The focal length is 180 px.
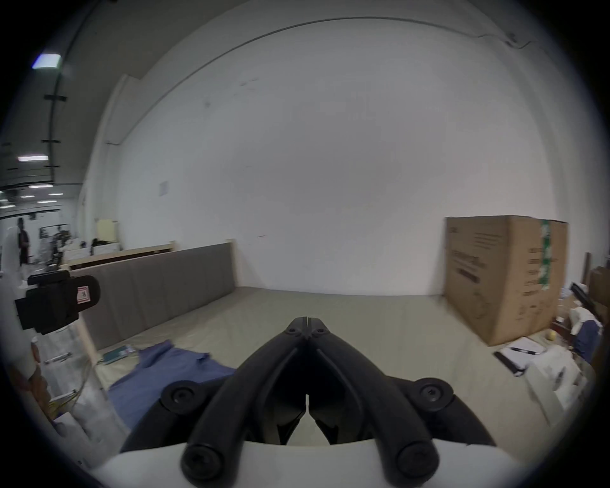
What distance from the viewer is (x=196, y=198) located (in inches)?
57.63

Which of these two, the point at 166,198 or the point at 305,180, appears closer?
the point at 305,180

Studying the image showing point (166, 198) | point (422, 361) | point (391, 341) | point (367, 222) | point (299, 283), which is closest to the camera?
point (422, 361)

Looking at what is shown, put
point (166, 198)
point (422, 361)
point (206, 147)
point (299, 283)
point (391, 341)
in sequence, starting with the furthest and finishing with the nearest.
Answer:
point (166, 198), point (206, 147), point (299, 283), point (391, 341), point (422, 361)

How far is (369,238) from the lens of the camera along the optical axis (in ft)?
3.524

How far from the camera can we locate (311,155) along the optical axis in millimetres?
1121

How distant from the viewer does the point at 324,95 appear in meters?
1.026

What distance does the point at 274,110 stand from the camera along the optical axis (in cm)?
115.7

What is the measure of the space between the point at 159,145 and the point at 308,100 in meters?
2.037

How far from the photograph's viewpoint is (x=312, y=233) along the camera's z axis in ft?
3.883

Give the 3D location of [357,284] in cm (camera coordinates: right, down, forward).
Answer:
(34.0, 26.2, 112.3)

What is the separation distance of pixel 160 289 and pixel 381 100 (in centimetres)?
176.7

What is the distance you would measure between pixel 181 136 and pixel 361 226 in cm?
208.5

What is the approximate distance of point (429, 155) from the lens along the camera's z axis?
88.1cm

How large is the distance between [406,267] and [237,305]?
3.516 feet

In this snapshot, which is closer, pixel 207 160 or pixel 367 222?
pixel 367 222

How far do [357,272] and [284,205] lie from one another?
0.661m

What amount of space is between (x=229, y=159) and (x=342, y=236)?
1.103 meters

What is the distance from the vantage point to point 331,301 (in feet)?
3.443

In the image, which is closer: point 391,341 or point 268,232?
point 391,341

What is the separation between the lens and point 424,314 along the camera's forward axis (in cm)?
75.4

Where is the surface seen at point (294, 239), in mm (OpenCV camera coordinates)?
(-71, -32, 1226)

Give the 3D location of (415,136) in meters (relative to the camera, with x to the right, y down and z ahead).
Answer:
(0.716, -0.698, 0.889)
